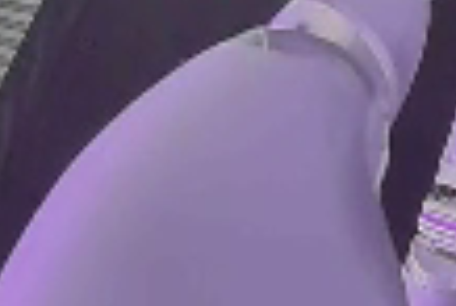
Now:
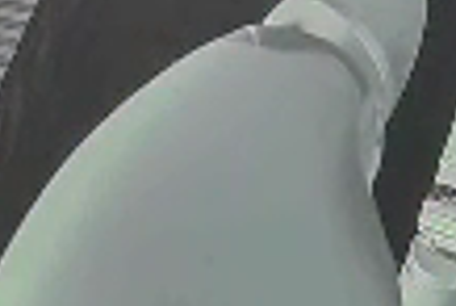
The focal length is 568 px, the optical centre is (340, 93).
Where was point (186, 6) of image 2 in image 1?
[179, 38]
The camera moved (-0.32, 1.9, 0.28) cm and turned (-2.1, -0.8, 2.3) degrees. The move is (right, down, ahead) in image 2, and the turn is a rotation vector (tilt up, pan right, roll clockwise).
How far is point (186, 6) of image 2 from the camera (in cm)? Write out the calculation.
Match in image 1: (179, 38)
Lens distortion: too large to triangulate
Depth ≈ 94.8 cm
